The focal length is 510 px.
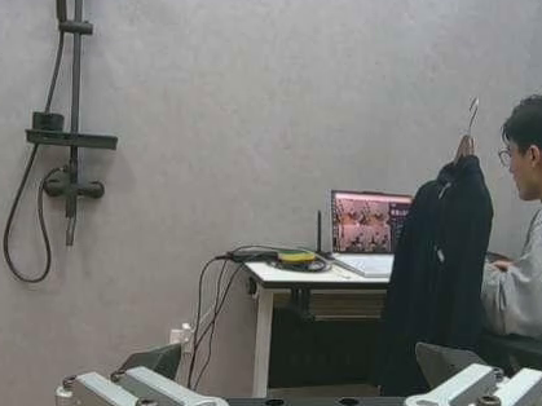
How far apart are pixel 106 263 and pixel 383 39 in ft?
4.469

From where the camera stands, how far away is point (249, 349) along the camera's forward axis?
1.959m

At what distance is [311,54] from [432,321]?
121.7 centimetres

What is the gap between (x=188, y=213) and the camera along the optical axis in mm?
1896

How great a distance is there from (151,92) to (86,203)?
1.496ft

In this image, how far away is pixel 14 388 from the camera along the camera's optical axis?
177.1cm

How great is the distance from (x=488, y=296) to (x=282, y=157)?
40.35 inches

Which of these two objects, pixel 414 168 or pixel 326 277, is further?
pixel 414 168

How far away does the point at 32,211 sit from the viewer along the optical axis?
5.759 feet

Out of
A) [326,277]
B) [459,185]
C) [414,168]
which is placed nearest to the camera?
[459,185]

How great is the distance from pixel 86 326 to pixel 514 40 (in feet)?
6.838

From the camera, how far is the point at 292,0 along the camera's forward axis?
1.947 metres

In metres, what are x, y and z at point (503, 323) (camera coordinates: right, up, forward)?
(0.519, -0.270, 1.117)

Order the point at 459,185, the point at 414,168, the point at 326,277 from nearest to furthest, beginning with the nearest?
the point at 459,185, the point at 326,277, the point at 414,168

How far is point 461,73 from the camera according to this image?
2.152 meters

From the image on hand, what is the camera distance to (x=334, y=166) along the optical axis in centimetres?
203.4

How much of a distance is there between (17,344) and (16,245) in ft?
1.165

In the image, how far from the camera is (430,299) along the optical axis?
3.648 feet

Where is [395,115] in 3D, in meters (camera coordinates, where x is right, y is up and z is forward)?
(0.501, 0.349, 2.086)

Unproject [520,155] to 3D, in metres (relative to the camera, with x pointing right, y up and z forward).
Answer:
(0.624, 0.117, 1.280)

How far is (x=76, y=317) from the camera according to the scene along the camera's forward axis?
71.37 inches
